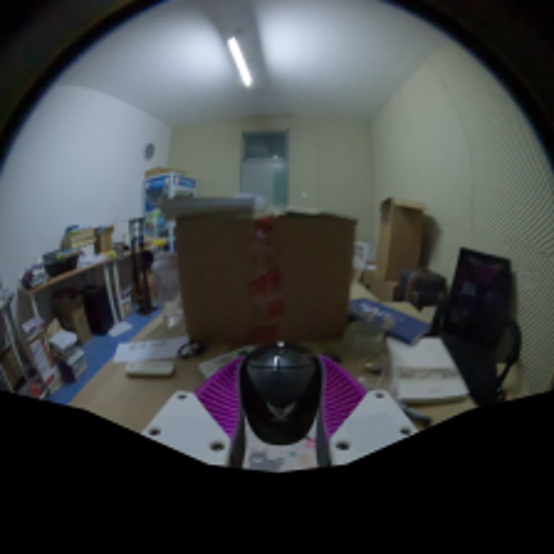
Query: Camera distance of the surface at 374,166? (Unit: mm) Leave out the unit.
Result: 3301
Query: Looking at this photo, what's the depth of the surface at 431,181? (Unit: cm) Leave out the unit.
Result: 166
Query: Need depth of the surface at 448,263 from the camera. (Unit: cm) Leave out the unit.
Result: 151
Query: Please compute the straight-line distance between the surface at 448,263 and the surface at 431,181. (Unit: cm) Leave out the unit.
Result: 89
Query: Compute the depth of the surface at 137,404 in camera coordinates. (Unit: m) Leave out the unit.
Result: 0.28
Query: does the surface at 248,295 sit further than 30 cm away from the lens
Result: Yes
